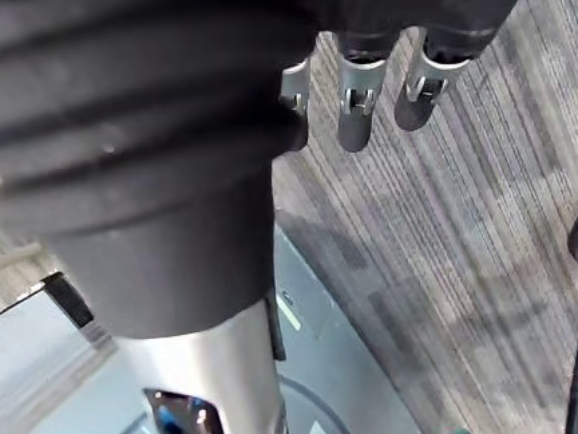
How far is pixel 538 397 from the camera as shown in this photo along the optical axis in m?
0.608

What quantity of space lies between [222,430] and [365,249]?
0.554 metres

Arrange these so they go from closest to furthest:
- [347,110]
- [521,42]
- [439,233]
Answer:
1. [347,110]
2. [521,42]
3. [439,233]

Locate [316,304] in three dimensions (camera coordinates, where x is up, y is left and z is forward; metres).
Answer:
(-0.129, -0.040, 0.588)

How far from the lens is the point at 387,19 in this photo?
0.073 metres

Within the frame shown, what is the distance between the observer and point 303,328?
0.526 meters

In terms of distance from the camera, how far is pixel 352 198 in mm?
584

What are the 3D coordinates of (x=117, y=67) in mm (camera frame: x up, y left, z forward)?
(15, 17, 41)

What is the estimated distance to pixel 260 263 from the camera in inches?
2.42

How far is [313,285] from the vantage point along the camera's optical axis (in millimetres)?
605

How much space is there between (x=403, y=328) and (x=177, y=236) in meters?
0.642

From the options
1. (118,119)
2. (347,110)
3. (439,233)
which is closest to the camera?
(118,119)

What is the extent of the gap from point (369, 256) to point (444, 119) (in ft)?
0.706

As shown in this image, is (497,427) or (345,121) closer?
(345,121)

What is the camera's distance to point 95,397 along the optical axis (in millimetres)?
287

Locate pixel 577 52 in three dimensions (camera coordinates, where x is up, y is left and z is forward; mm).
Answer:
(178, -314, 451)

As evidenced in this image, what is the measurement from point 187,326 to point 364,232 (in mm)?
554

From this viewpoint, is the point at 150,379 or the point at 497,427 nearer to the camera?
the point at 150,379

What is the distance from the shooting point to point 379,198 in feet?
1.877

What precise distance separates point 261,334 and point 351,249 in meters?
0.558

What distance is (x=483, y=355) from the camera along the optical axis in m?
0.610

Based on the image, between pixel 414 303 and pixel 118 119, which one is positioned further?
pixel 414 303
